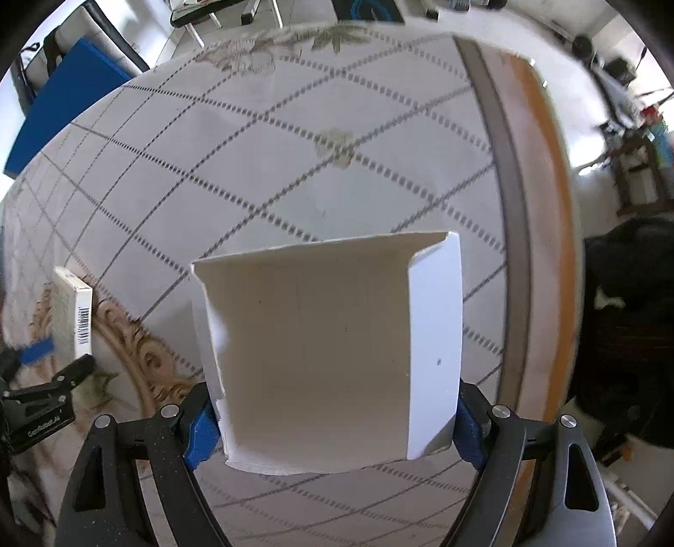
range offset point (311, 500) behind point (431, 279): 8.2 cm
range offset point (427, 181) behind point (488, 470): 10.2 cm
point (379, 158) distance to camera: 14.7 cm
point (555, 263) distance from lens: 14.3 cm
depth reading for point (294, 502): 15.5 cm
